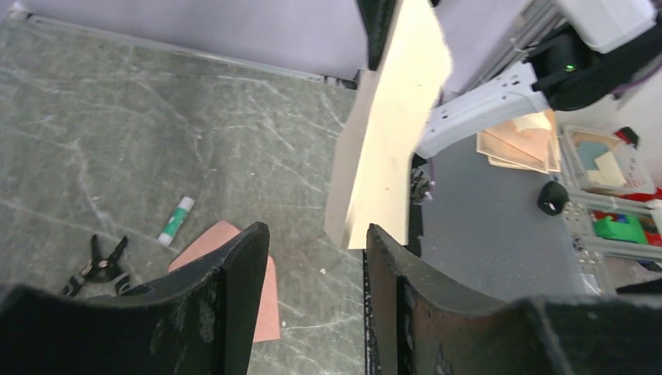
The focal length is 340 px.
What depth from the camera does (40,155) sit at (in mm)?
540

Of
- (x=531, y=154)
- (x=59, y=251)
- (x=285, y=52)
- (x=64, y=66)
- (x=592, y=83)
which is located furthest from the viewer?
(x=531, y=154)

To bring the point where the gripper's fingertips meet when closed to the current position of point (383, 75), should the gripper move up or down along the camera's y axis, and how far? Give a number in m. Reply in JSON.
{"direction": "up", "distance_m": 0.073}

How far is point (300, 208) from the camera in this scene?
0.621 metres

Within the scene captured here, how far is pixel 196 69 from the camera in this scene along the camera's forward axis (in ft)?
2.286

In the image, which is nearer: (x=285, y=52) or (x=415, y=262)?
(x=415, y=262)

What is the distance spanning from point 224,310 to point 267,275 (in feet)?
1.591

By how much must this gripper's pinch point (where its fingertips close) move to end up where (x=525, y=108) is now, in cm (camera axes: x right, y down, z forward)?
(27.2, -12.7, 30.5)

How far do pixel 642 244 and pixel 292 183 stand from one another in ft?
2.807

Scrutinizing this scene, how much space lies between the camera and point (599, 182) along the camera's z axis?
4.201 ft

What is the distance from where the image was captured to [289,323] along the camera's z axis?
0.530 metres

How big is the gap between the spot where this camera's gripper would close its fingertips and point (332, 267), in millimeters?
456

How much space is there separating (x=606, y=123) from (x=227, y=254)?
5.403 feet

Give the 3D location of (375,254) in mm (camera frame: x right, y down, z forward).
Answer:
(15, 22, 114)

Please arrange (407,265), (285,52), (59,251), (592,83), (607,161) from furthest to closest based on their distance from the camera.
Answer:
(607,161) → (285,52) → (59,251) → (592,83) → (407,265)

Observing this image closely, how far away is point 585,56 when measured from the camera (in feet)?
1.286

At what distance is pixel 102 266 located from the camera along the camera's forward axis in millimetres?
488

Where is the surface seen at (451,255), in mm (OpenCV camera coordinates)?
(238, 129, 658)

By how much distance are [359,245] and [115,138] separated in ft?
1.902

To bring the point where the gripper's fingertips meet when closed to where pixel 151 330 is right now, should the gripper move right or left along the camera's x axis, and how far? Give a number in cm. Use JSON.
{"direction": "left", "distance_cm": 2.1}

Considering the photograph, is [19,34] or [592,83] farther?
[19,34]

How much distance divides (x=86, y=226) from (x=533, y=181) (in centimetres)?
92.2

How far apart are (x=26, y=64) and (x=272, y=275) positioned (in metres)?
0.584

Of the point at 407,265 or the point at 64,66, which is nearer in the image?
the point at 407,265

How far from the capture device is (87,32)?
66.6cm

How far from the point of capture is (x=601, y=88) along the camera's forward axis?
40.3 centimetres

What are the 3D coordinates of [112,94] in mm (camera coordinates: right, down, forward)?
(-406, -177, 620)
